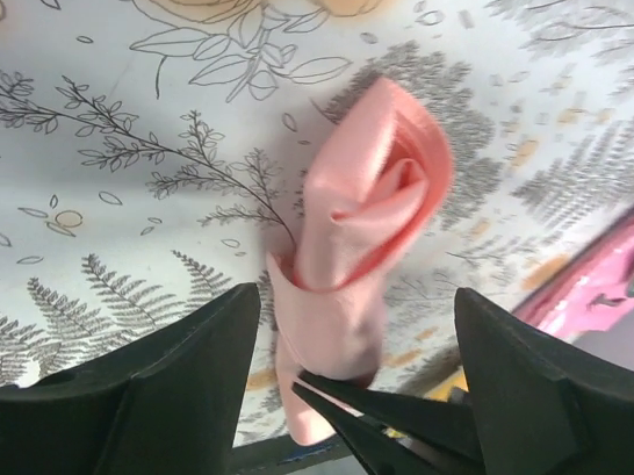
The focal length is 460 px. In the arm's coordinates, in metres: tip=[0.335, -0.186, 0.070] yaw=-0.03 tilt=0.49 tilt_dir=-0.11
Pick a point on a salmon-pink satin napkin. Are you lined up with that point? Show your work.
Salmon-pink satin napkin: pixel (376, 182)
Spot straight below the gripper: (336, 264)
Gap right in the picture ~ 0.021 m
Gap up in the picture ~ 0.019 m
Picture right, in the arm's axes = (cos(yaw), sin(yaw)) = (cos(-0.03), sin(-0.03)) = (1.000, -0.030)
Picture up, in the arm's axes = (-sin(yaw), cos(yaw)) = (0.030, 1.000)
Move = gap right * picture right + gap up * picture up = 0.021 * (1.000, -0.030) + 0.019 * (0.030, 1.000) = (0.022, 0.018) m
Target = tip + move = (0.335, -0.186) + (0.022, 0.018) = (0.357, -0.168) m
Length of the move = sqrt(0.022**2 + 0.018**2) = 0.028 m
Lined up (within 0.02 m)? 0.028 >= 0.02, so no
